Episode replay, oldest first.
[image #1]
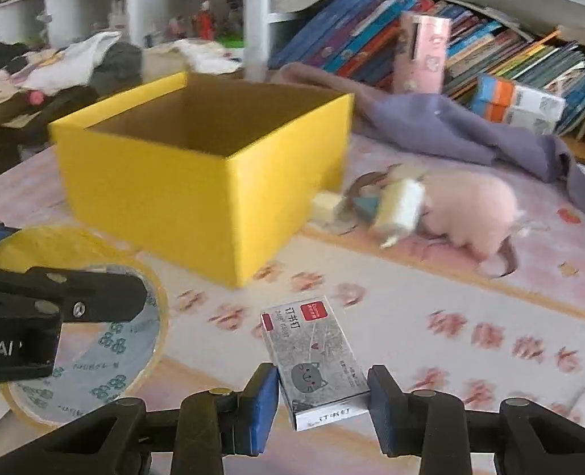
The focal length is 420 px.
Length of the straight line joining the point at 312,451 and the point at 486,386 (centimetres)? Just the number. 13.7
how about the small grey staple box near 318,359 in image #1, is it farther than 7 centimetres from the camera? yes
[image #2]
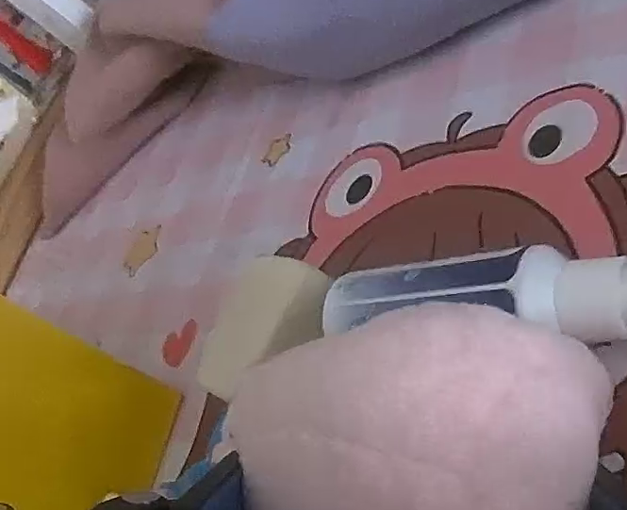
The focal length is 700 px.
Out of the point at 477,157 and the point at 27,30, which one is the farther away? point at 27,30
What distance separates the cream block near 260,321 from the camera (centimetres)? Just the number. 23.1
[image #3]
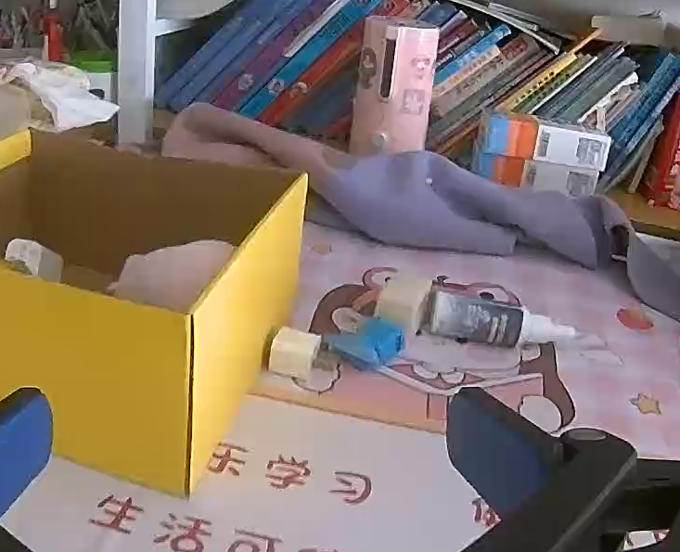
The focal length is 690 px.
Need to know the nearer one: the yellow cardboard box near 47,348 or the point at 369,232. yellow cardboard box near 47,348
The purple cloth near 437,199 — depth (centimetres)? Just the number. 67.9
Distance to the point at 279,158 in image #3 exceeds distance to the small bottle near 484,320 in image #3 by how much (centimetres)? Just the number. 16.5
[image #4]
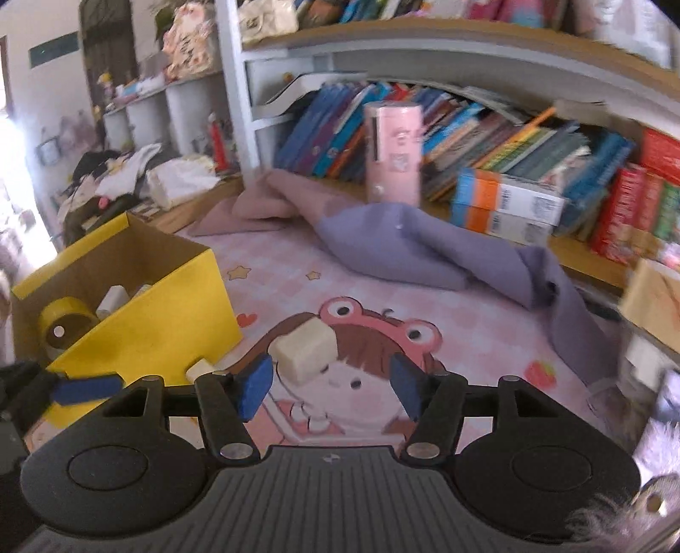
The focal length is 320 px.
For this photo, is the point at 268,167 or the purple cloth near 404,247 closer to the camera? purple cloth near 404,247
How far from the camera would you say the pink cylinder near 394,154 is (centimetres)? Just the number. 40.4
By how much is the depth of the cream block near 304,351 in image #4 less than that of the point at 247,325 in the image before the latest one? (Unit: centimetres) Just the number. 13.2
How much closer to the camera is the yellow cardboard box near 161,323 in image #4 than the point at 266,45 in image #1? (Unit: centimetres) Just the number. 50.2
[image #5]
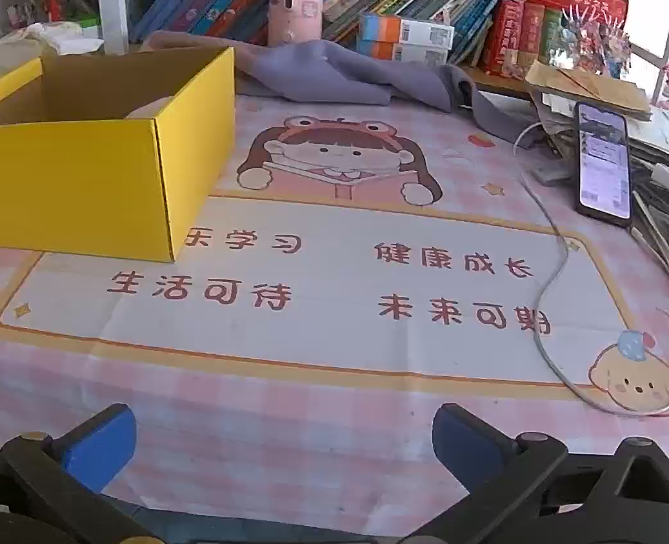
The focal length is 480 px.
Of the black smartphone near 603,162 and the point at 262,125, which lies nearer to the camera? black smartphone near 603,162
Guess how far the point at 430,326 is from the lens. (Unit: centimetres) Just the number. 33.1
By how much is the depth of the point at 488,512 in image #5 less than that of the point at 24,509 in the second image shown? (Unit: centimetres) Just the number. 18.7
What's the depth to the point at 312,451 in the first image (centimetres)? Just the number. 23.5
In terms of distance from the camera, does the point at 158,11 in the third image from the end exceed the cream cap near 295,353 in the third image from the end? yes
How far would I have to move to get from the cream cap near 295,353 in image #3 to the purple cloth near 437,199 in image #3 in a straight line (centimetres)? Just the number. 28.0
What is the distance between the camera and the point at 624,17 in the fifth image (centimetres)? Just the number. 67.5
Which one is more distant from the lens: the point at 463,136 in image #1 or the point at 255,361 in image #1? point at 463,136 in image #1
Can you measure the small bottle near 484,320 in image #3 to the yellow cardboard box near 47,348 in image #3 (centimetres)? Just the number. 32.8
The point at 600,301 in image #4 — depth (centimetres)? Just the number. 30.0
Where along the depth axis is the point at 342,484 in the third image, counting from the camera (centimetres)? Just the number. 38.7
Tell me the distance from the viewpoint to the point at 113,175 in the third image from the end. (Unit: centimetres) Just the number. 51.6
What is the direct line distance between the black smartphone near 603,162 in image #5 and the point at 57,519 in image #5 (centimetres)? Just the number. 60.3
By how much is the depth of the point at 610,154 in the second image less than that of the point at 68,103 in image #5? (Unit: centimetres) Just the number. 25.9
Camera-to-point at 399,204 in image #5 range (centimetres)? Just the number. 45.6
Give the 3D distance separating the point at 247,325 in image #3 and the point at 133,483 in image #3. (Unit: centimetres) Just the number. 11.5
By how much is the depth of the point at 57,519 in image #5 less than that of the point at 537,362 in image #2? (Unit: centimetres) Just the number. 5.7
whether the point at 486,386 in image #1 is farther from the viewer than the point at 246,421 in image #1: yes
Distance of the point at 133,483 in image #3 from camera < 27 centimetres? no
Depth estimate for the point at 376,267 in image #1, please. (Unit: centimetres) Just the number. 38.3
